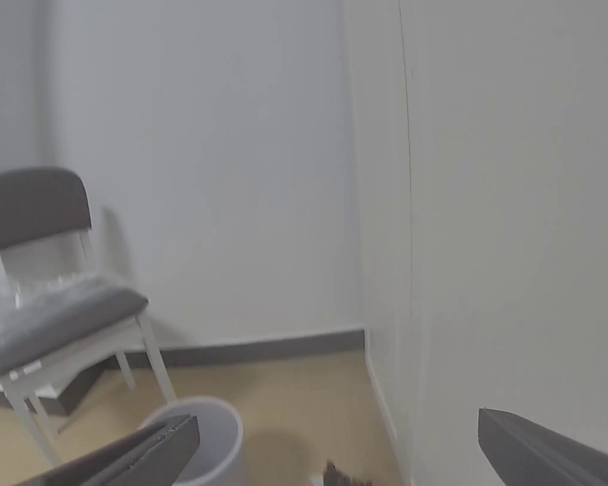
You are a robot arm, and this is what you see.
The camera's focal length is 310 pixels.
### Let me check the distance from pixel [101, 243] to pixel [393, 390]. In millimetres, please.
about 1044 millimeters

### Let me check the distance from pixel [338, 212] to pixel [414, 198]. In millimetres, please.
about 624 millimeters

### Let me check the distance from pixel [428, 120] to pixel [327, 174]. In millimetres, please.
about 671 millimeters

### closest to cam between pixel [428, 120] and pixel [327, 174]?
pixel [428, 120]

### Can you tell if pixel [414, 198] is more than 700 millimeters away from the camera? Yes or no?
no

### I wonder if pixel [101, 243] is further away from the camera than pixel [393, 390]. Yes or no?
yes

### If I'm looking through this camera, how far away is pixel [338, 212]? In millimetres, please.
about 994 millimeters

